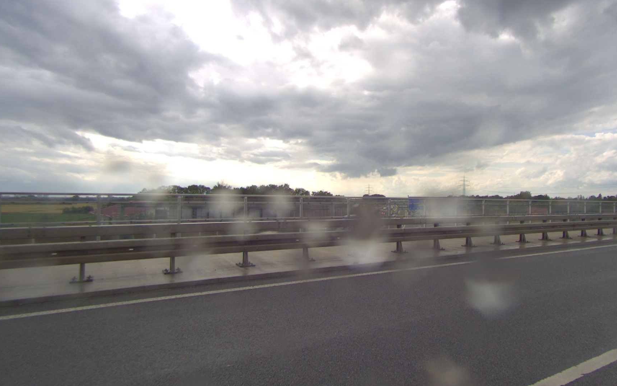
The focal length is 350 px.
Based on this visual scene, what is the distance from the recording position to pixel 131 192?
350 inches

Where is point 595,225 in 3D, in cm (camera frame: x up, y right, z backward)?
(-122, 1148, -1391)

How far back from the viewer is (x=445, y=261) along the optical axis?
25.1 ft

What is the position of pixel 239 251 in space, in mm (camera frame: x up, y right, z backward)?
(-1092, -1347, -6983)

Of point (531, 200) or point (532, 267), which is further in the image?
point (531, 200)

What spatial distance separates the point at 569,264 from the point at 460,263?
2459mm

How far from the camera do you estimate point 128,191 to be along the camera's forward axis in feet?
28.8

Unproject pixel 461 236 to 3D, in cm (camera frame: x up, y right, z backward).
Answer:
(-138, 500, -1149)

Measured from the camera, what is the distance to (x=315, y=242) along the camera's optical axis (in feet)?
24.1

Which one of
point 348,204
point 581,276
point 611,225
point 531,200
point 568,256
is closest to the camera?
point 581,276

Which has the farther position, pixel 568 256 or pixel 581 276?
pixel 568 256

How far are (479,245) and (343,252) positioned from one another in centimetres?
413

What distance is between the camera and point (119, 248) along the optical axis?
5.65 m

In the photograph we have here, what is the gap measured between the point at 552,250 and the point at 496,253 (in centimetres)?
173

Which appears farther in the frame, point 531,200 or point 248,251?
point 531,200

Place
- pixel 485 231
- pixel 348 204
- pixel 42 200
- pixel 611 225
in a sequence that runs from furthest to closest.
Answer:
pixel 611 225 > pixel 348 204 > pixel 485 231 > pixel 42 200

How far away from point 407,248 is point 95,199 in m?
7.62

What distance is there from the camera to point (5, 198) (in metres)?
7.69

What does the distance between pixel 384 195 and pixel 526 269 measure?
6.12 m

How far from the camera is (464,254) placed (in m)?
8.71

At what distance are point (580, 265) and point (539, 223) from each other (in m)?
4.41

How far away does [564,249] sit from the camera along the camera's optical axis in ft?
31.7

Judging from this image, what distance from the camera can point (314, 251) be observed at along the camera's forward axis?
8.18m
